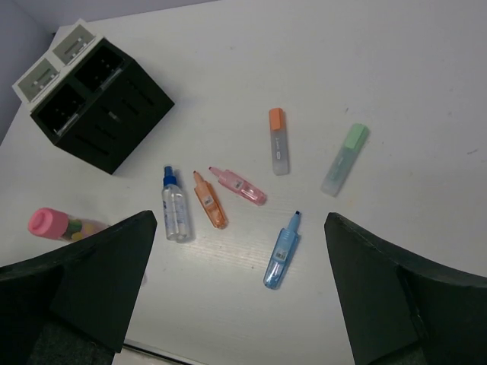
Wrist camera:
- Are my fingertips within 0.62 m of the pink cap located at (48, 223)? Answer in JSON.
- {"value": true}
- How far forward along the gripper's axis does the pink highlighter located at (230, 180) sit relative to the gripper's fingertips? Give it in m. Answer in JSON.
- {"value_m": 0.226}
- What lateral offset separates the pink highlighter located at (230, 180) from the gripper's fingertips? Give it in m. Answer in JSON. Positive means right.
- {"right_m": -0.026}
